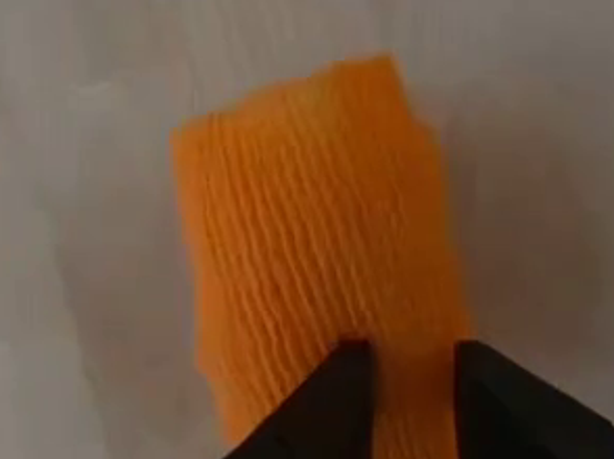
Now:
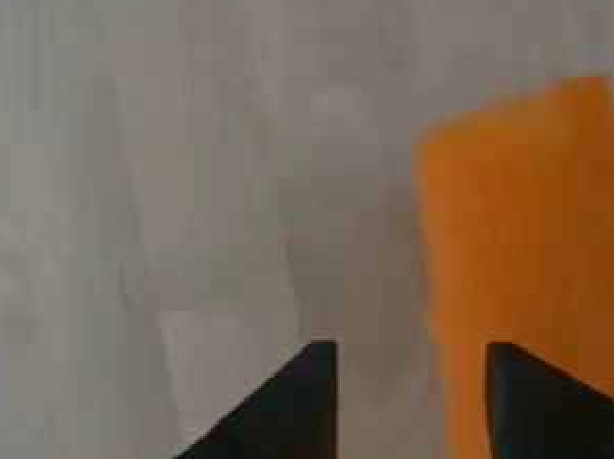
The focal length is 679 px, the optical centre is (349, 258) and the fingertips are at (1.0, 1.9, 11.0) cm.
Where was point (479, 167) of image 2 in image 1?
[239, 172]
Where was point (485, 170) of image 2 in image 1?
[246, 174]
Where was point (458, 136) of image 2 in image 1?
[207, 138]
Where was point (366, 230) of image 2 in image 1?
[139, 245]
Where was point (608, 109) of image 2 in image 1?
[393, 95]
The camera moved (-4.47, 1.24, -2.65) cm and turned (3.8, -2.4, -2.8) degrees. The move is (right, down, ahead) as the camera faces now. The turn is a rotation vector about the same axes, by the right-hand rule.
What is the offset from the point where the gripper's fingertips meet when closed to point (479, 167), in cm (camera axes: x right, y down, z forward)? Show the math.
Same point in image 1: (239, 172)
Lens distortion: small
Corrected for the turn = (239, 172) rotated by (-3.8, 2.4, 2.8) degrees = (272, 213)
Shift in x = 272 - 479 = -207 px
Pixels from centre = 272 - 349 = -77 px
Depth = (focal length · move right - pixels from centre · move ahead) / shift = (679 · (-4.47) - (-77) · (-2.65)) / (-207) = (-3035.13 - 204.05) / (-207) = -3239.18 / (-207) = 15.6 cm
Right of the camera = (x - centre x) · depth / focal length = (479 - 349) · 15.6 / 679 = 3.0 cm
Down from the camera = (y - centre y) · depth / focal length = (167 - 258) · 15.6 / 679 = -2.1 cm
From the fingertips = (right, down, depth) - fingertips = (3.0, -2.1, 15.6) - (1.0, 1.9, 11.0) = (2.0, -4.0, 4.6) cm
Would the fingertips close on that exact spot? no
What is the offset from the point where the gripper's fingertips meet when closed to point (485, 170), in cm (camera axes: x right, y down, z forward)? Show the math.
Same point in image 1: (246, 174)
Lens distortion: small
Corrected for the turn = (246, 174) rotated by (-3.8, 2.4, 2.8) degrees = (279, 216)
Shift in x = 279 - 485 = -206 px
Pixels from centre = 279 - 349 = -70 px
Depth = (focal length · move right - pixels from centre · move ahead) / shift = (679 · (-4.47) - (-70) · (-2.65)) / (-206) = (-3035.13 - 185.5) / (-206) = -3220.63 / (-206) = 15.6 cm
Right of the camera = (x - centre x) · depth / focal length = (485 - 349) · 15.6 / 679 = 3.1 cm
Down from the camera = (y - centre y) · depth / focal length = (170 - 258) · 15.6 / 679 = -2.0 cm
From the fingertips = (right, down, depth) - fingertips = (3.1, -2.0, 15.6) - (1.0, 1.9, 11.0) = (2.1, -3.9, 4.6) cm
Would the fingertips close on that exact spot? no
